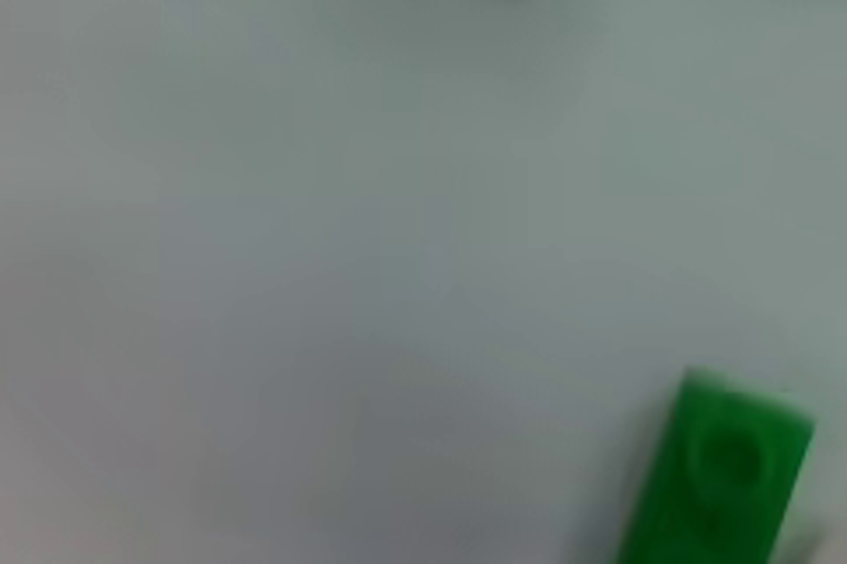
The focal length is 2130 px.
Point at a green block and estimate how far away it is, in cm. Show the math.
Pixel: (726, 467)
Edge pixels: (638, 508), (768, 558)
Apparent span = √((768 - 638)² + (558 - 508)²) = 139 px
Real span ≈ 1.5 cm
Distance = focal length · real span / apparent span = 2130 · 1.5 / 139 = 23.0 cm
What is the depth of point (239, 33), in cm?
25.3
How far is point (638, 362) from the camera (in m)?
0.241
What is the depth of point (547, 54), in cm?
25.2
